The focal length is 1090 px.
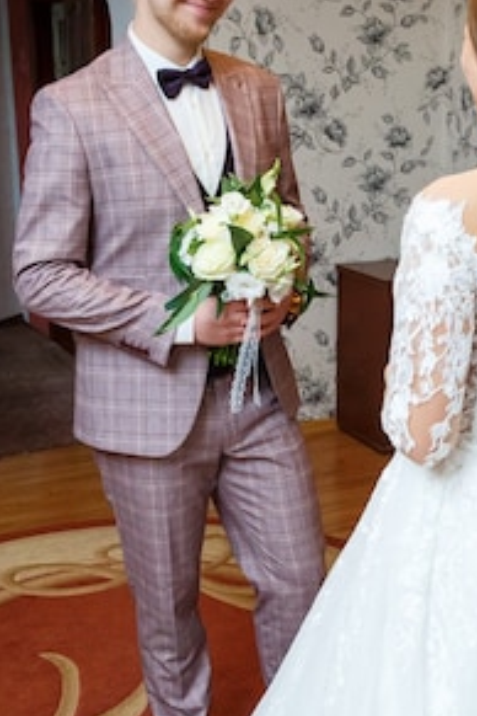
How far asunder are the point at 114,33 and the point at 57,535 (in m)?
2.13

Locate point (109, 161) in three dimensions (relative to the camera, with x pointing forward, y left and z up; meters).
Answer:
(1.97, 0.23, 0.35)

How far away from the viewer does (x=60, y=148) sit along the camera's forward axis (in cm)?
196

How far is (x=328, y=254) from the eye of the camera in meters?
4.87

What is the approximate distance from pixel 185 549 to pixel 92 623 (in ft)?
3.86

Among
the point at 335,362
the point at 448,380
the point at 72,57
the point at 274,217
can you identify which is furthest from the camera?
the point at 72,57

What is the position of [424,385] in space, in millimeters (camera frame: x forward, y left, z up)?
(1379, -238, -35)

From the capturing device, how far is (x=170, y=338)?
1.95m

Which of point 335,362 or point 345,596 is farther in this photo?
point 335,362

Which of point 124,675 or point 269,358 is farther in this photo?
point 124,675

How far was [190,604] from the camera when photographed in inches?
84.5

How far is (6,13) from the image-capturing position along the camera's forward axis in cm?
727

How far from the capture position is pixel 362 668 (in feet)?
4.99

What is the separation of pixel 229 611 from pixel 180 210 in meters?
1.59

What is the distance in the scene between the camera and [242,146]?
82.4 inches

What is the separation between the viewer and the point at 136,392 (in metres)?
2.01

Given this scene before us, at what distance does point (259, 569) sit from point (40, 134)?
0.92m

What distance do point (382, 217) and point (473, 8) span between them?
3574 millimetres

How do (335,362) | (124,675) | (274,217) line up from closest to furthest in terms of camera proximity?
1. (274,217)
2. (124,675)
3. (335,362)

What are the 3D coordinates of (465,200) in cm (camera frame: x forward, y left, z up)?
(134, -28, 20)

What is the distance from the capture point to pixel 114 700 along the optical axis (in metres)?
2.76

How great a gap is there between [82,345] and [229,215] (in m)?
0.45

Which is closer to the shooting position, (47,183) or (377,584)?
(377,584)
